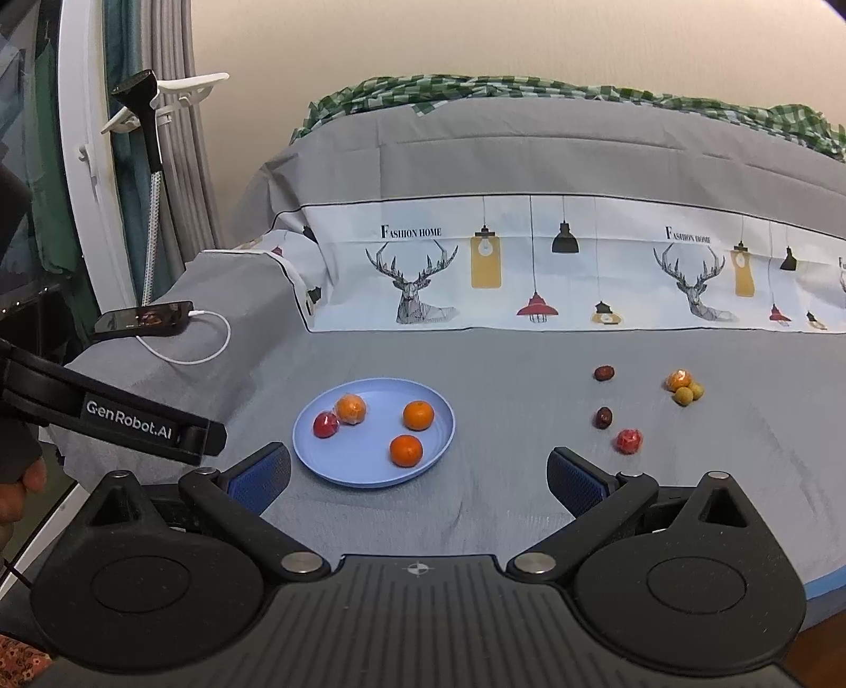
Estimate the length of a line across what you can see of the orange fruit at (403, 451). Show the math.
True span ≈ 3.8 cm
Edges: (389, 451), (422, 451)
Apparent span = 422 - 389 = 33 px
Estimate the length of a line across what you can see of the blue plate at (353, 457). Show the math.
True span ≈ 20.1 cm
Edges: (293, 433), (453, 433)
Apparent span = 453 - 293 = 160 px
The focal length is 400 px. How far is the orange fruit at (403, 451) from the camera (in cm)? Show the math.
Distance from the camera = focal length * true span / apparent span = 400 * 3.8 / 33 = 46.1 cm
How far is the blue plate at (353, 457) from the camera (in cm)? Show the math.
Distance from the camera = focal length * true span / apparent span = 400 * 20.1 / 160 = 50.3 cm
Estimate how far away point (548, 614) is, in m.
0.04
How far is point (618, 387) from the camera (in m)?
0.54
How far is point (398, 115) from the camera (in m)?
0.77
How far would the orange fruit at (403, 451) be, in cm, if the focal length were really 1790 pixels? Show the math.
Distance from the camera = focal length * true span / apparent span = 1790 * 3.8 / 33 = 206.1 cm
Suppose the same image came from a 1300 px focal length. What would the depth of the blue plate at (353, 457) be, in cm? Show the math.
Distance from the camera = focal length * true span / apparent span = 1300 * 20.1 / 160 = 163.3 cm
